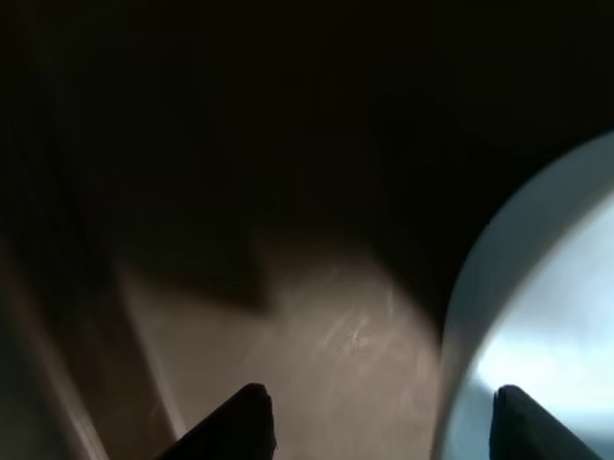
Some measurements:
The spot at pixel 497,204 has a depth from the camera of 4 inches.
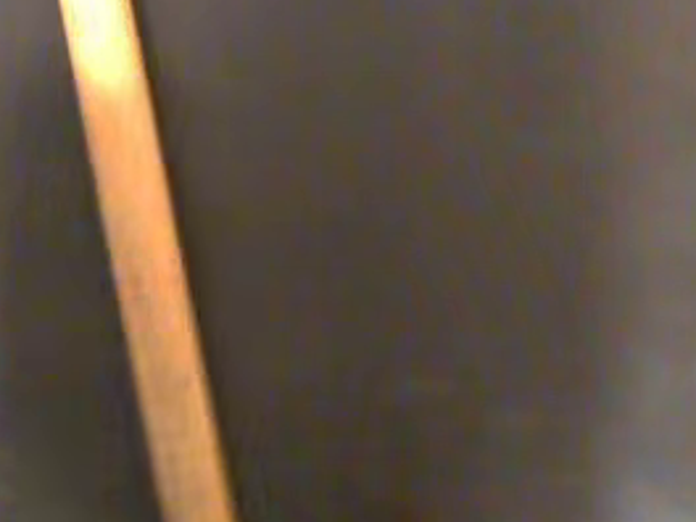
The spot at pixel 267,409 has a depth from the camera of 4 inches.
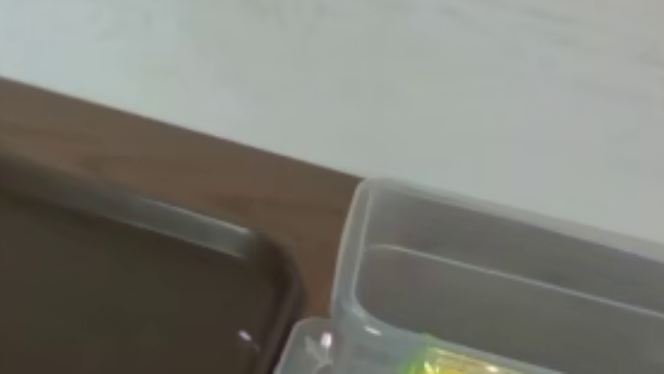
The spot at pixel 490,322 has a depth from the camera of 15 inches.
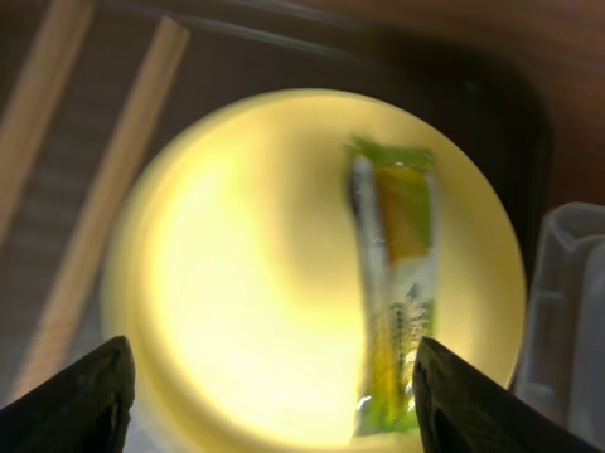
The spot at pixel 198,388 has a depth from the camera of 8 inches.
